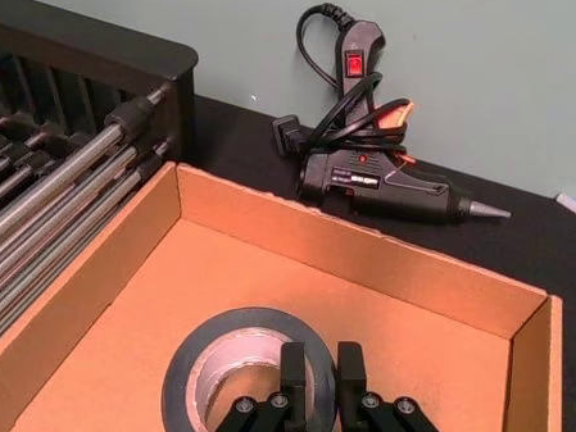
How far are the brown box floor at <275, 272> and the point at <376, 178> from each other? About 3.2 inches.
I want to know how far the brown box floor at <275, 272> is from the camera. About 10.7 inches.
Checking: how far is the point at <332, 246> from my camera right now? About 10.2 inches.
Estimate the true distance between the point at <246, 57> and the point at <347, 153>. About 4.4 inches.
